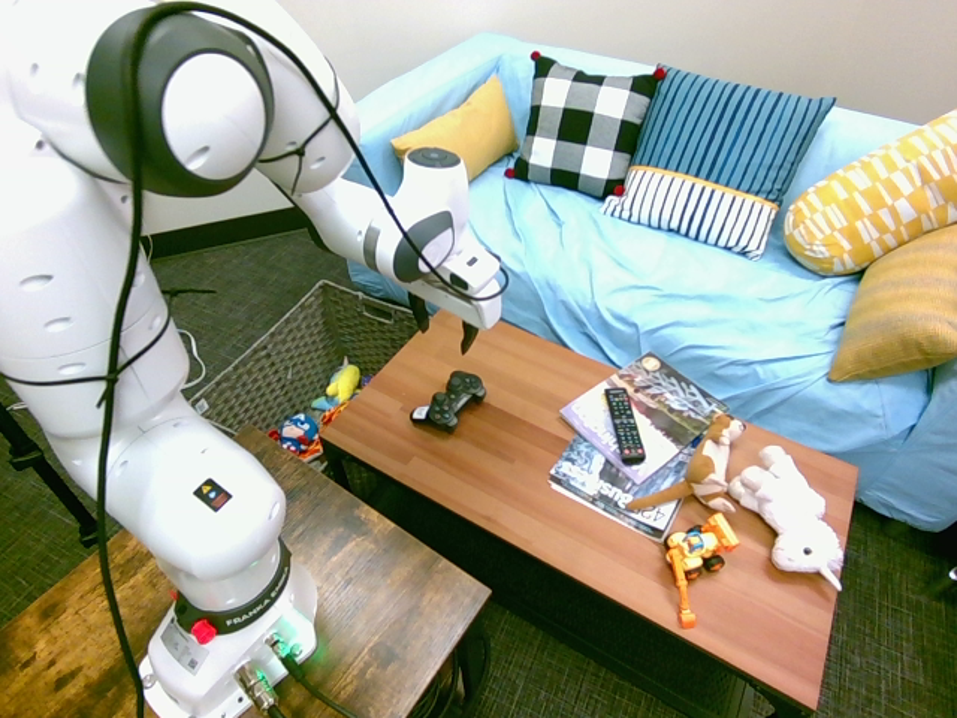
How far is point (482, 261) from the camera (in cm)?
87.7
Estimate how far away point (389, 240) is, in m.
0.74
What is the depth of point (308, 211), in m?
0.74
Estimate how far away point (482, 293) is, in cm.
87.8
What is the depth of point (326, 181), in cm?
56.9
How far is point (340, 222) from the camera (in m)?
0.77
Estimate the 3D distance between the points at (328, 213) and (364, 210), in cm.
4.6
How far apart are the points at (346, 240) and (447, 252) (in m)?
0.13
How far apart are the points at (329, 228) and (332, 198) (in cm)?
3.8
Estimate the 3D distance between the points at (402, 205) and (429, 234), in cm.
4.9
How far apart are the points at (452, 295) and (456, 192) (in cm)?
18.0
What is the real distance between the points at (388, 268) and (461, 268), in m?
0.14
